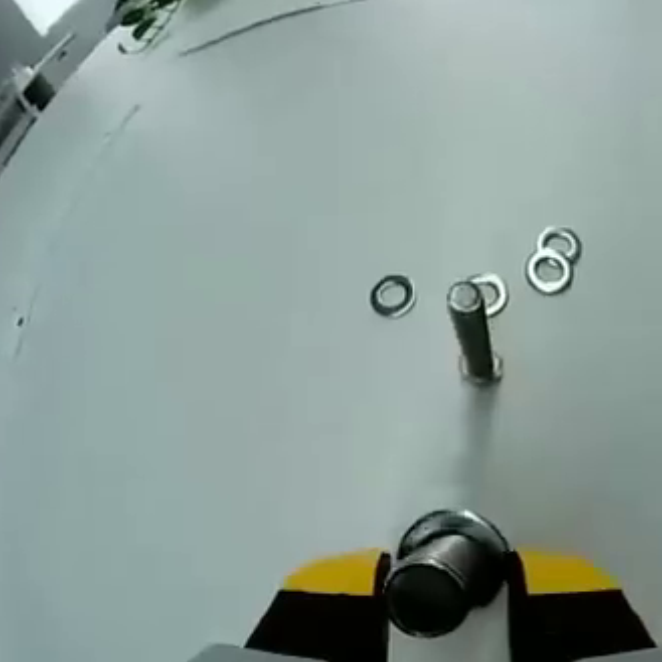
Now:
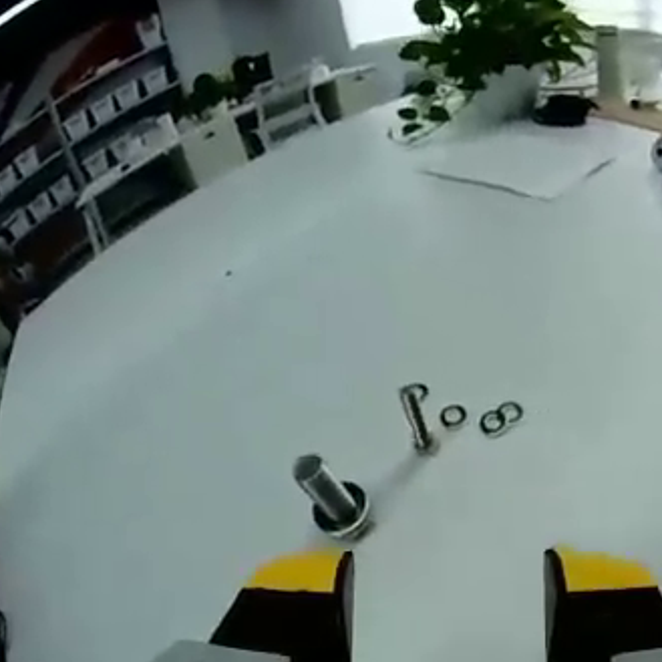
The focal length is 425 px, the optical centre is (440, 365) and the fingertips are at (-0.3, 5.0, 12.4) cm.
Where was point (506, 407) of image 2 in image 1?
[551, 244]
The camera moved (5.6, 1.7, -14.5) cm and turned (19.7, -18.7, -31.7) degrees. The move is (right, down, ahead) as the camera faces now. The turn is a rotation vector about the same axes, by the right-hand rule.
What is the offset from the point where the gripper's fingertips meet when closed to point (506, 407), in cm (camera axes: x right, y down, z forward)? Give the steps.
Same point in image 1: (551, 244)
Lens distortion: small
Without the rotation = (551, 244) rotated by (-19.7, 18.7, 31.7) degrees = (726, 510)
Disparity in x = 726 − 506 = 220 px
Pixels from centre = 726 − 440 = 286 px
Depth = (focal length × move right − pixels from centre × move ahead) / disparity = (425 × 5.6 − 286 × (-14.5)) / 220 = (2380 − (-4147)) / 220 = 6527 / 220 = 29.7 cm
Right of the camera = (x − centre x) × depth / focal length = (506 − 440) × 29.7 / 425 = 4.6 cm
Down from the camera = (y − centre y) × depth / focal length = (407 − 365) × 29.7 / 425 = 2.9 cm
From the fingertips = (right, down, depth) − fingertips = (4.6, 2.9, 29.7) − (-0.3, 5.0, 12.4) = (4.9, -2.1, 17.3) cm
Is that point where the fingertips would close? no
